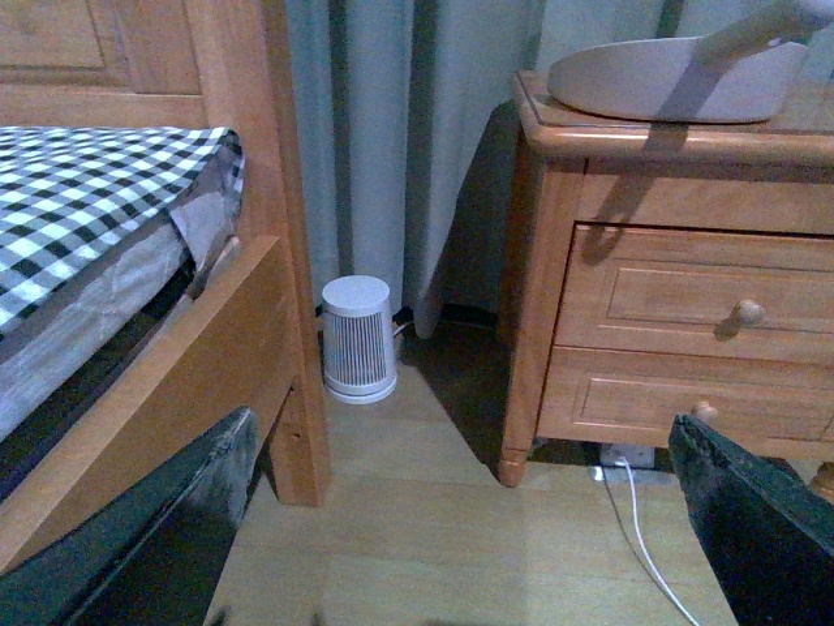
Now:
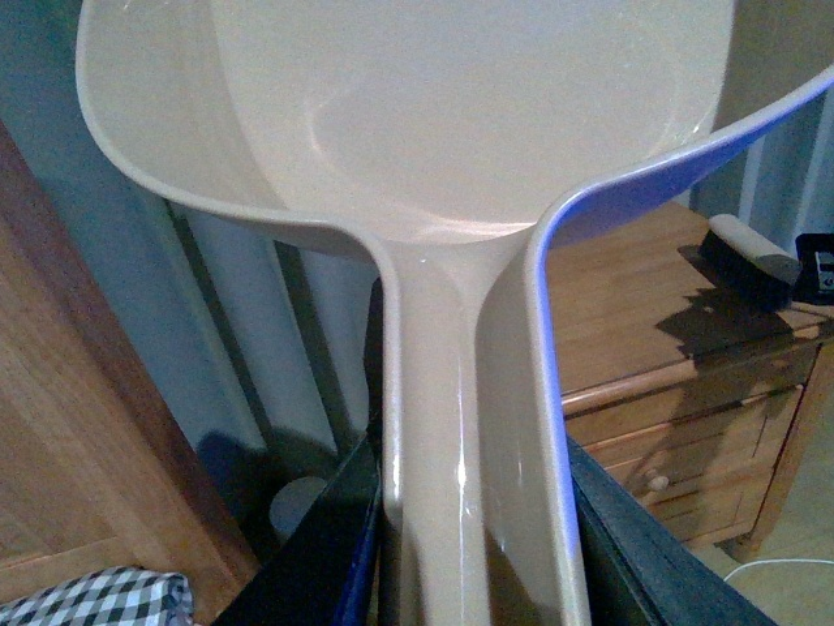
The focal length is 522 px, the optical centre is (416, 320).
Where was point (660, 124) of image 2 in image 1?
out of view
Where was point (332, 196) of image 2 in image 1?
out of view
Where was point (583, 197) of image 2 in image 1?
moved
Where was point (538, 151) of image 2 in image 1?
out of view
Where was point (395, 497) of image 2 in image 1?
moved
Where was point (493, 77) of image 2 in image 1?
out of view
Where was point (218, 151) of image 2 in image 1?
out of view
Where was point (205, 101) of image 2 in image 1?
out of view
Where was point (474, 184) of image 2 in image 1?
out of view
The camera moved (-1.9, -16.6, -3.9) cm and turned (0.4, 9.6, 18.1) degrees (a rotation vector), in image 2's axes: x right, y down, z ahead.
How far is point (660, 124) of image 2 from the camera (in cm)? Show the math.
Same point in image 1: out of view, so can't triangulate
Depth ≈ 16.2 cm
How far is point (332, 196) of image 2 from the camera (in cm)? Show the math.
Same point in image 1: out of view, so can't triangulate
Depth ≈ 18.1 cm
